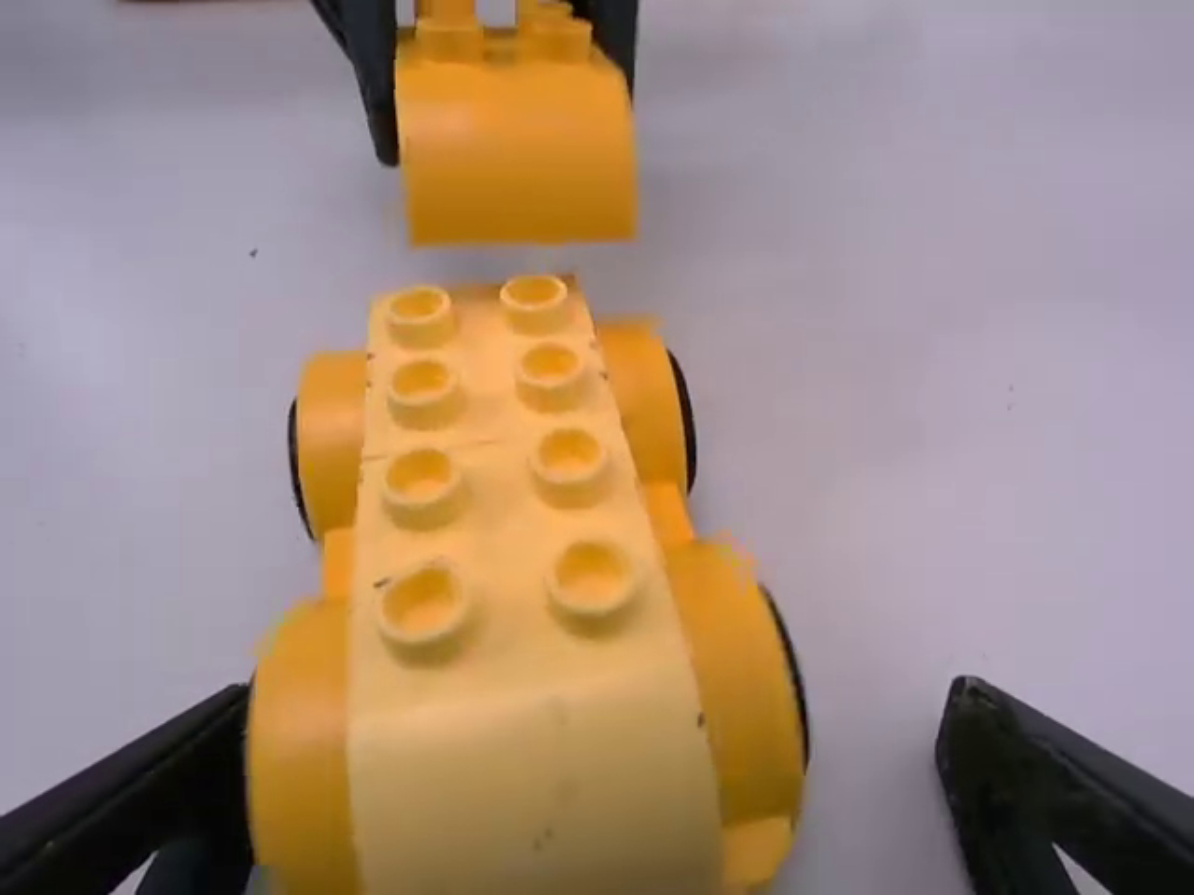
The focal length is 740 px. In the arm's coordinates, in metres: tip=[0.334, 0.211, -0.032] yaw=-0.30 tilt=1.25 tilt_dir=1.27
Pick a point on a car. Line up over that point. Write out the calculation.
Car: at (493, 487)
Going straight down, the gripper lands at: (604, 724)
Error right in the picture ~ -0.012 m
Error up in the picture ~ 0.013 m
Picture right, in the arm's axes = (cos(yaw), sin(yaw)) = (cos(-0.30), sin(-0.30)) = (0.955, -0.296)
Picture up, in the arm's axes = (-sin(yaw), cos(yaw)) = (0.296, 0.955)
Move = error right * picture right + error up * picture up = -0.012 * (0.955, -0.296) + 0.013 * (0.296, 0.955) = (-0.008, 0.016) m
Goal = tip + move = (0.334, 0.211) + (-0.008, 0.016) = (0.326, 0.227) m
Length of the move = sqrt((-0.008)**2 + 0.016**2) = 0.018 m
Lined up to begin with (within 0.02 m)? 0.018 < 0.02, so yes
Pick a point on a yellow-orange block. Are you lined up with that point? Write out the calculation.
Yellow-orange block: at (519, 159)
Going straight down, the gripper lands at: (604, 724)
Error right in the picture ~ -0.011 m
Error up in the picture ~ 0.054 m
Picture right, in the arm's axes = (cos(yaw), sin(yaw)) = (cos(-0.30), sin(-0.30)) = (0.955, -0.296)
Picture up, in the arm's axes = (-sin(yaw), cos(yaw)) = (0.296, 0.955)
Move = error right * picture right + error up * picture up = -0.011 * (0.955, -0.296) + 0.054 * (0.296, 0.955) = (0.005, 0.055) m
Goal = tip + move = (0.334, 0.211) + (0.005, 0.055) = (0.339, 0.266) m
Length of the move = sqrt(0.005**2 + 0.055**2) = 0.055 m
Lined up (within 0.02 m)? 0.055 >= 0.02, so no
